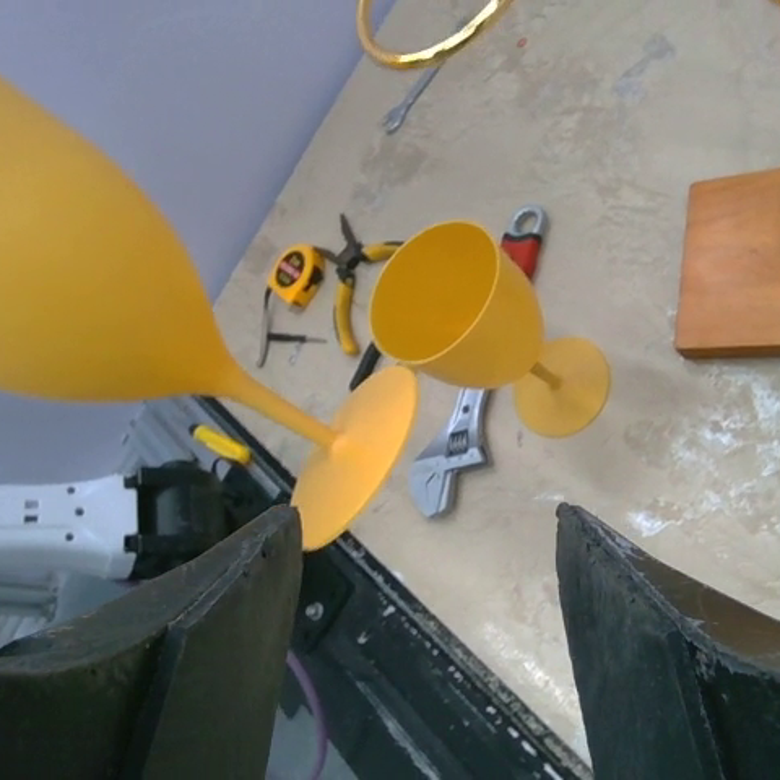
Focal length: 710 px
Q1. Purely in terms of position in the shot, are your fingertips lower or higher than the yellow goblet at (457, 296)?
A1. lower

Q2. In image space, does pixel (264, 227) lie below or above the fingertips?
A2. above

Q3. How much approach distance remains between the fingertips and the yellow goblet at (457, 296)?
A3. 25.5 cm

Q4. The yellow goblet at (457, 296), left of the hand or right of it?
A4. right

